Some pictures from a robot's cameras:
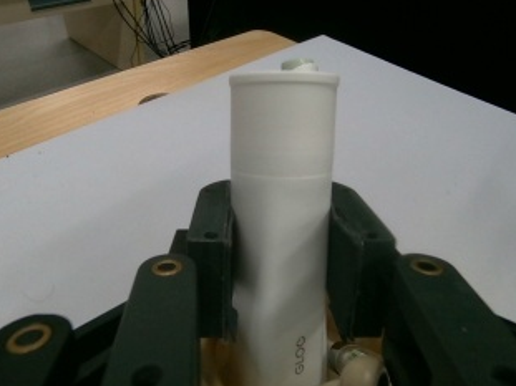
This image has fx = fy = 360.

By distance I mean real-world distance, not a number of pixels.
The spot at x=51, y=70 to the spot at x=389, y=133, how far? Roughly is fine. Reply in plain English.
Around 1615 millimeters.
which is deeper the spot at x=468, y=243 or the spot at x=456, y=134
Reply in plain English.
The spot at x=456, y=134, by depth.
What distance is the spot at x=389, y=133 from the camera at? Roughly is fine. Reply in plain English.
Approximately 329 millimeters.
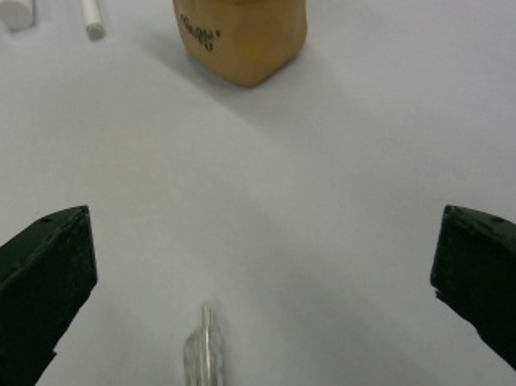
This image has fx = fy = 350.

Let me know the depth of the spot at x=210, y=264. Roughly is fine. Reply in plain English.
About 166 millimeters.
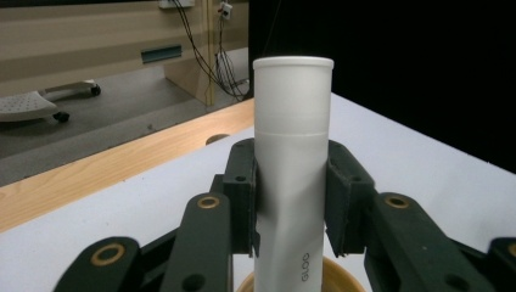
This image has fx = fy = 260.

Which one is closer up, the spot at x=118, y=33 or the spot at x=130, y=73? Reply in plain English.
Looks like the spot at x=118, y=33.
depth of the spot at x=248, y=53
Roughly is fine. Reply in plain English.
Roughly 1442 millimeters from the viewpoint.
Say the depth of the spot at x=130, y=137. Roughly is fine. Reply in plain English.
Looks like 1360 millimeters.
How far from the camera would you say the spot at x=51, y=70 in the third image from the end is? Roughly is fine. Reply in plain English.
It's about 1488 millimeters away.
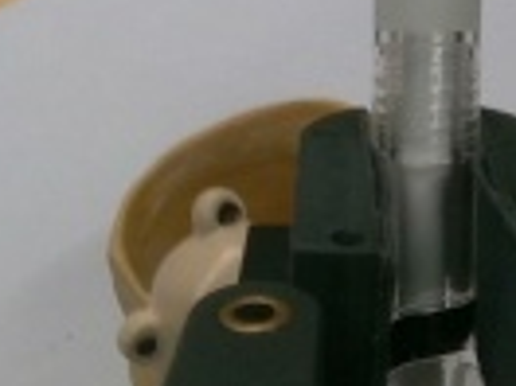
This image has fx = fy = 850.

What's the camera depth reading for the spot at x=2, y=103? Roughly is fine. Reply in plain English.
347 millimeters or so.
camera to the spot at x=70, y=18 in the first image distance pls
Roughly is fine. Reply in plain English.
The depth is 1648 millimeters.
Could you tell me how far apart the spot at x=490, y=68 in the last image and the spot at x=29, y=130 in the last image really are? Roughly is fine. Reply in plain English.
Looks like 185 millimeters.
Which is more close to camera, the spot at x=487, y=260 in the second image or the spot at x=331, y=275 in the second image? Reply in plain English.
That's the spot at x=487, y=260 in the second image.
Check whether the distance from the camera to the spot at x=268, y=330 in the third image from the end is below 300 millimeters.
yes
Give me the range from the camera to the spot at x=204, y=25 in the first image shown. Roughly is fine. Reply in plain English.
Somewhere near 1324 millimeters.
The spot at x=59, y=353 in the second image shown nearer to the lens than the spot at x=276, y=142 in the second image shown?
yes
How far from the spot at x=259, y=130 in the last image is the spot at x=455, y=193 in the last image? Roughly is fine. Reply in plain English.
It's about 132 millimeters.
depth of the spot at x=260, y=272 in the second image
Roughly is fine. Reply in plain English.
I'd estimate 164 millimeters.
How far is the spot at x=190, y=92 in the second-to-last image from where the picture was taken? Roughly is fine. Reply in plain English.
Depth: 1787 millimeters.
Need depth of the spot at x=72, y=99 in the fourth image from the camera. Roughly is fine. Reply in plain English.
Roughly 345 millimeters from the viewpoint.
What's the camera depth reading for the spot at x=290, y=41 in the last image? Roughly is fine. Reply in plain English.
Its depth is about 359 millimeters.
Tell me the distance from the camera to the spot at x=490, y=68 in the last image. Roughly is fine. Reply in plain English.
336 millimeters or so.
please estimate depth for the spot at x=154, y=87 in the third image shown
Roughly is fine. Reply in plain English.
Its depth is about 1849 millimeters.
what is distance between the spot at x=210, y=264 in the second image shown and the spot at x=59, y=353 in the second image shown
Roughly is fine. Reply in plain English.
Approximately 78 millimeters.
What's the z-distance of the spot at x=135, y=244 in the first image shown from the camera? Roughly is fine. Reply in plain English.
Its depth is about 201 millimeters.
